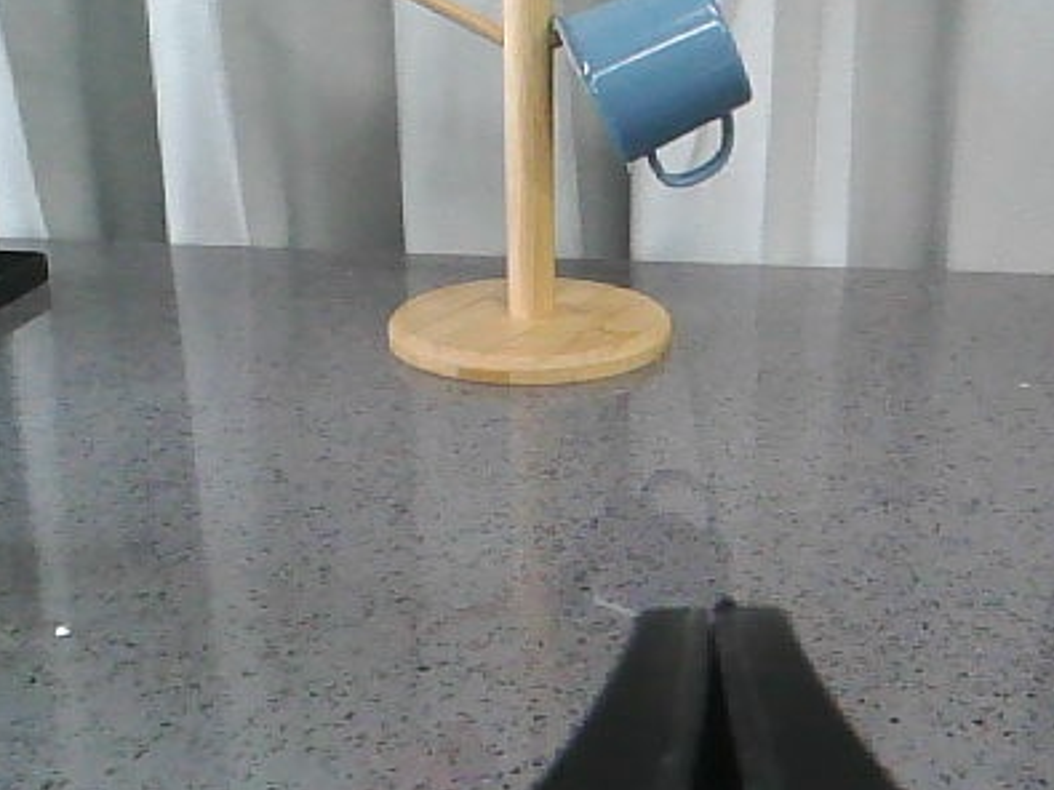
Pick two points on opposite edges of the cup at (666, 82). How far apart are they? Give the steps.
Real span ≈ 6.5 cm
Opposite edges: (601, 113), (736, 50)
Apparent span = √((736 − 601)² + (113 − 50)²) = 149 px
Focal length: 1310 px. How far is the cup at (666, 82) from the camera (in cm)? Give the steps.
Depth = focal length × real span ÷ apparent span = 1310 × 6.5 ÷ 149 = 57.1 cm
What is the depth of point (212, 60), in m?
0.73
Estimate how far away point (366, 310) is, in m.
0.66
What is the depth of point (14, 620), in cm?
37.4
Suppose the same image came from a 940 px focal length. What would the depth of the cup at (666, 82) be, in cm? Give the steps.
Depth = focal length × real span ÷ apparent span = 940 × 6.5 ÷ 149 = 41.0 cm
